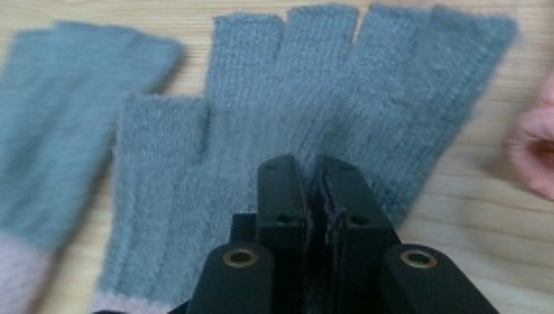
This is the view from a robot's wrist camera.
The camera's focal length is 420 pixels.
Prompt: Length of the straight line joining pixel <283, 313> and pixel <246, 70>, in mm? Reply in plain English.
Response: Roughly 71 mm.

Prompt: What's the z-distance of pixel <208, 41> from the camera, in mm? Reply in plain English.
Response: About 188 mm.

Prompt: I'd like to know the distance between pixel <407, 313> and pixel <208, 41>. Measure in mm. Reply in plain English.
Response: 156 mm

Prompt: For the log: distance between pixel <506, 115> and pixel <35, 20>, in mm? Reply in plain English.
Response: About 225 mm, straight-line.

